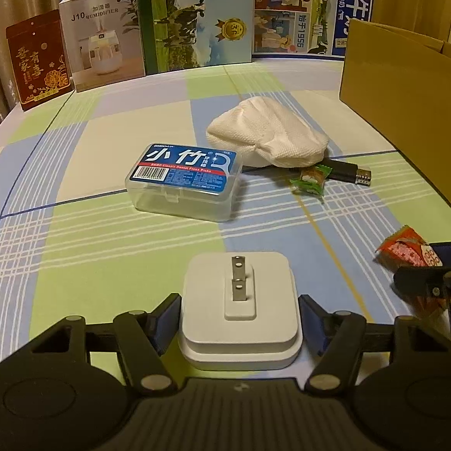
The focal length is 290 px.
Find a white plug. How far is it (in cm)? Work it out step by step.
Pixel: (240, 311)
Endpoints: (181, 312), (298, 310)
Size in the image = √((298 - 181)² + (312 - 310)²) = 117 px
Real size ≈ 5.6 cm
Depth = focal length · real size / size in the image = 290 · 5.6 / 117 = 13.9 cm
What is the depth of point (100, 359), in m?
0.14
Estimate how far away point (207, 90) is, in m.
0.39
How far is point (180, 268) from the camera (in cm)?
18.9
